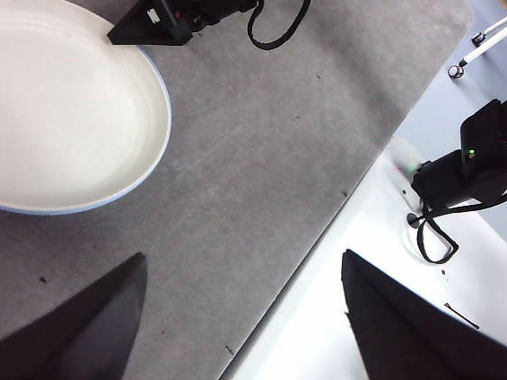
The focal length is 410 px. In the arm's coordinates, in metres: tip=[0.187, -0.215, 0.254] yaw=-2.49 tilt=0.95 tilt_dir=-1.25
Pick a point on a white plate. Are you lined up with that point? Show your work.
White plate: at (62, 110)
Spot straight below the gripper: (122, 345)
Gap right in the image ≈ -0.077 m
Gap up in the image ≈ 0.166 m
Image right, in the arm's axes = (cos(yaw), sin(yaw)) = (cos(-2.49), sin(-2.49)) = (-0.795, -0.606)
Image up, in the arm's axes = (-sin(yaw), cos(yaw)) = (0.606, -0.795)
Move = gap right × image right + gap up × image up = -0.077 × (-0.795, -0.606) + 0.166 × (0.606, -0.795) = (0.162, -0.085) m
New position = tip + move = (0.187, -0.215) + (0.162, -0.085) = (0.349, -0.300) m
Length of the move = √(0.162² + (-0.085)²) = 0.183 m
Lined up (within 0.02 m)? 0.183 ≥ 0.02, so no
